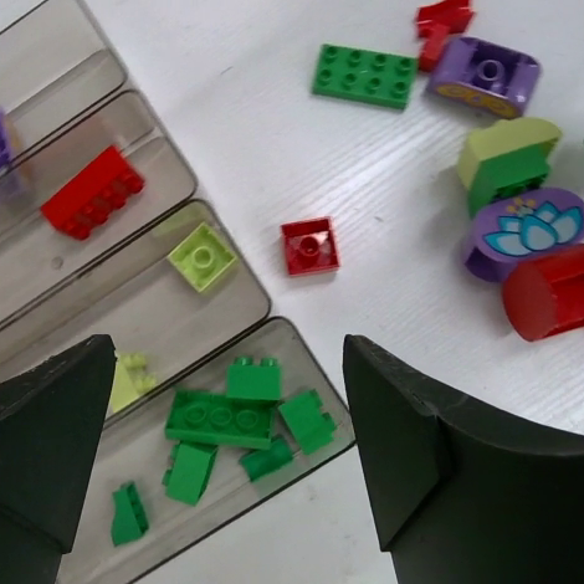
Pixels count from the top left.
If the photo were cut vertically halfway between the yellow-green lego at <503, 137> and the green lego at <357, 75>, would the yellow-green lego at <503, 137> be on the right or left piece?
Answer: right
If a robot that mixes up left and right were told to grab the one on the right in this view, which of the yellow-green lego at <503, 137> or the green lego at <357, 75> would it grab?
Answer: the green lego
